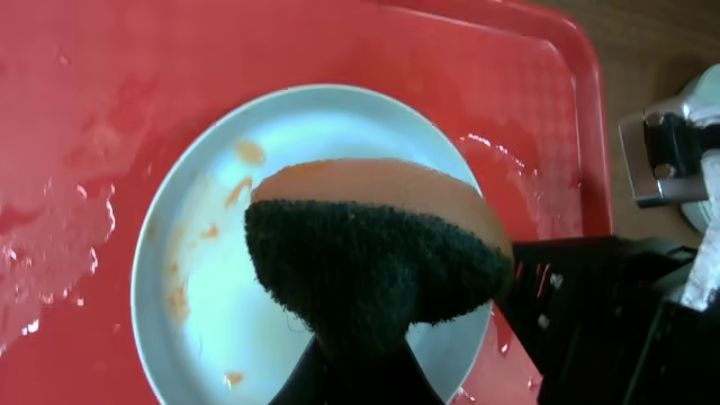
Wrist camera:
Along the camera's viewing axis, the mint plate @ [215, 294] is 168 millimeters out.
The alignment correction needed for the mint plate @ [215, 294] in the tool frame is 66 millimeters to the left and 39 millimeters down.
